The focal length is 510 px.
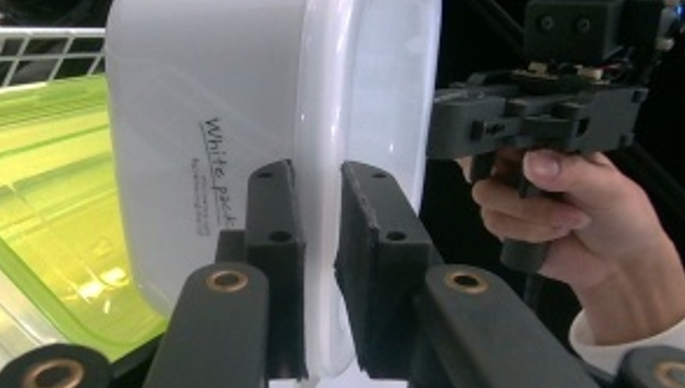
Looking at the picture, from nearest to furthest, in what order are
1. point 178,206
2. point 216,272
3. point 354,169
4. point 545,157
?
point 216,272 → point 354,169 → point 178,206 → point 545,157

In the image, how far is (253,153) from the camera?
0.432ft

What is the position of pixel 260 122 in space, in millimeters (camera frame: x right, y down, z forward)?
(-21, -18, 127)

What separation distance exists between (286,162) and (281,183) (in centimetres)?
1.4

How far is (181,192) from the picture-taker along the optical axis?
6.00 inches

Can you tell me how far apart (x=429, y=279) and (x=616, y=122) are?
0.224 m

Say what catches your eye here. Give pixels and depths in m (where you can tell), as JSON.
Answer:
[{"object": "yellow-green container", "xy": [8, 183]}, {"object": "white container", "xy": [255, 87], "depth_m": 0.124}]

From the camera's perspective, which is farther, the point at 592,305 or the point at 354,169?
the point at 592,305

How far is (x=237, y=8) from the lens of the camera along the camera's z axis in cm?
12.2

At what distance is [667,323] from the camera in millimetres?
326

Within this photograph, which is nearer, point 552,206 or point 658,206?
point 552,206

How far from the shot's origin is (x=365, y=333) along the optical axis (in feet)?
0.280

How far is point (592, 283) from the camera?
319mm

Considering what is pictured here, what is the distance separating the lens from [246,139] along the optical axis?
5.16 inches

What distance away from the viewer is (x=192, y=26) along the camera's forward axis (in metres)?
0.129

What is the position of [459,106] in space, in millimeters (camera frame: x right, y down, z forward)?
(46, -35, 212)

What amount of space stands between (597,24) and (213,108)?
0.695 feet
